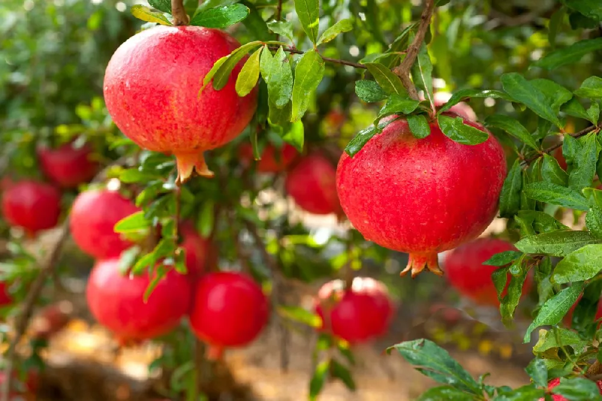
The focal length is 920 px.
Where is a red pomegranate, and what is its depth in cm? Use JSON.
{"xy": [421, 191], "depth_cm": 50.3}
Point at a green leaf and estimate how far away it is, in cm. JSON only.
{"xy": [436, 364], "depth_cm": 48.6}
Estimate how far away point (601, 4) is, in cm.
56.2
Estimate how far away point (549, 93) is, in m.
0.533
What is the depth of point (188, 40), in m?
0.535
